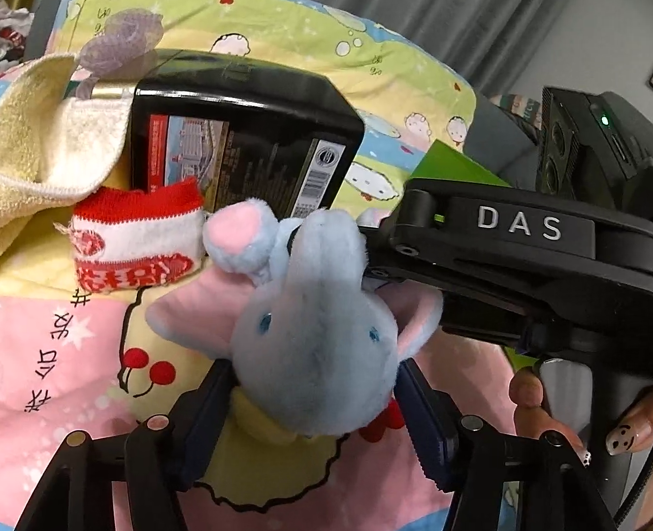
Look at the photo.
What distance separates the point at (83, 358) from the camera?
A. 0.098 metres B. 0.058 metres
A.
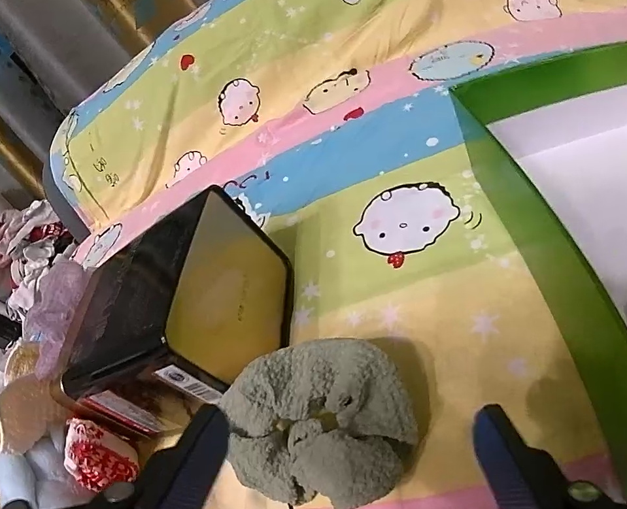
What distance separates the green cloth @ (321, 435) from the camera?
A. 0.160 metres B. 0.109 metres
A.
